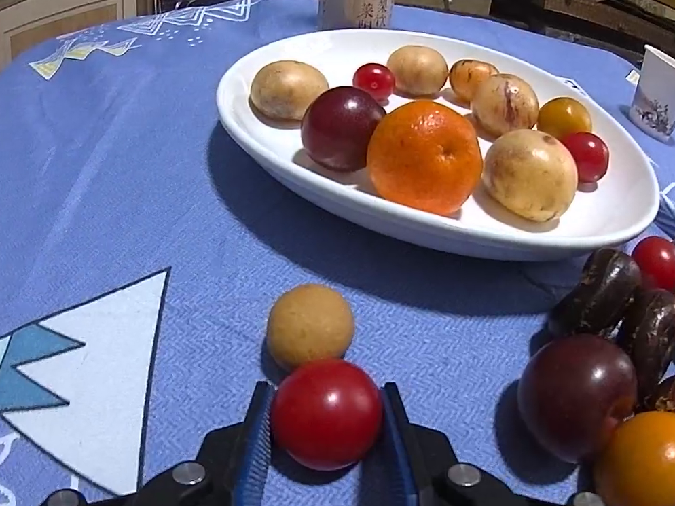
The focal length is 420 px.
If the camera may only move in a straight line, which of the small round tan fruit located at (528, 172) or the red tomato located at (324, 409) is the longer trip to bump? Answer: The small round tan fruit
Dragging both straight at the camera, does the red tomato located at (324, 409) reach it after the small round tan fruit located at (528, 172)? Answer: No
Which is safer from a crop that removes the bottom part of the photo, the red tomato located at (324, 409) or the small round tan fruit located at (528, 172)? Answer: The small round tan fruit
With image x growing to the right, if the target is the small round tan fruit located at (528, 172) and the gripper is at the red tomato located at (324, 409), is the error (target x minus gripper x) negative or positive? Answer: Positive
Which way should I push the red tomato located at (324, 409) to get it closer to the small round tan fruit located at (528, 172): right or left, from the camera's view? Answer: Right
